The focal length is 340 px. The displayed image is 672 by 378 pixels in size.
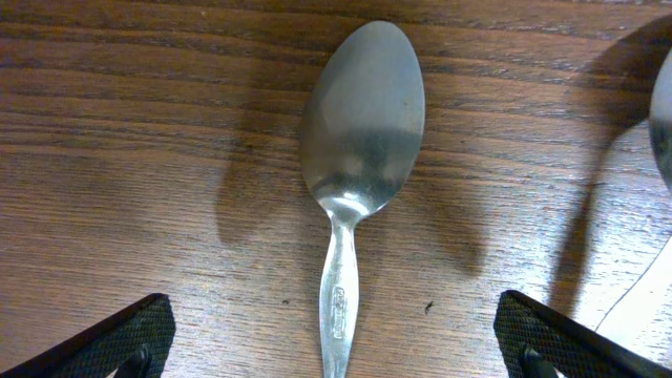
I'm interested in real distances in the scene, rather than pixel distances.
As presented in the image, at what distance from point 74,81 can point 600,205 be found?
0.15m

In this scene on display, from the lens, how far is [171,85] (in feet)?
0.30

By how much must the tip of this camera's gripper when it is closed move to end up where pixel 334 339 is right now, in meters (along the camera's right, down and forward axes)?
(0.000, 0.015, 0.016)

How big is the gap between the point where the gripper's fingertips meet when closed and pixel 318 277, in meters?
0.02

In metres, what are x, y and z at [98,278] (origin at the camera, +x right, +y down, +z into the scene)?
(-0.087, 0.032, 0.123)

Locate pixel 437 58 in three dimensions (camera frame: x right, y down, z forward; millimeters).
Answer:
(24, -32, 81)

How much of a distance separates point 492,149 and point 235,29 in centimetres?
7.2

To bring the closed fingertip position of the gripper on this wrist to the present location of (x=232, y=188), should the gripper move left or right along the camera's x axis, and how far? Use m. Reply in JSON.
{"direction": "left", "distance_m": 0.030}

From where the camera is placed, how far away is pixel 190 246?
0.11m

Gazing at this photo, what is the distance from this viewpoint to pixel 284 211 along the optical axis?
103 mm

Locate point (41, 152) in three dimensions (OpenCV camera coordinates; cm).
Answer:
(-9.1, -1.1, 10.3)

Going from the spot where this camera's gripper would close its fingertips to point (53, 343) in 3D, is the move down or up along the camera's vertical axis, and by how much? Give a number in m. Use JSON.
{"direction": "down", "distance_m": 0.031}

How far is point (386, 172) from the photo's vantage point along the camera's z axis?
0.08 metres

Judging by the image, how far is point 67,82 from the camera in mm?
93

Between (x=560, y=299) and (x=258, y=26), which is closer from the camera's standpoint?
(x=258, y=26)

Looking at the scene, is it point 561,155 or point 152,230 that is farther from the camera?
point 152,230

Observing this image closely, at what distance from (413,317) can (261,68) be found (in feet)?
0.30

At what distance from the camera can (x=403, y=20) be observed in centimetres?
7.9

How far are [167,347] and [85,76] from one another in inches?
3.05

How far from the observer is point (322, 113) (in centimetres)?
7.9

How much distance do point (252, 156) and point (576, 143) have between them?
0.09m

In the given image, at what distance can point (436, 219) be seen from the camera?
0.325ft

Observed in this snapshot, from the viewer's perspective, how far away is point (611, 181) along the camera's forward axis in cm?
8.9

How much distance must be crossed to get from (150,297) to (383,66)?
0.08 meters
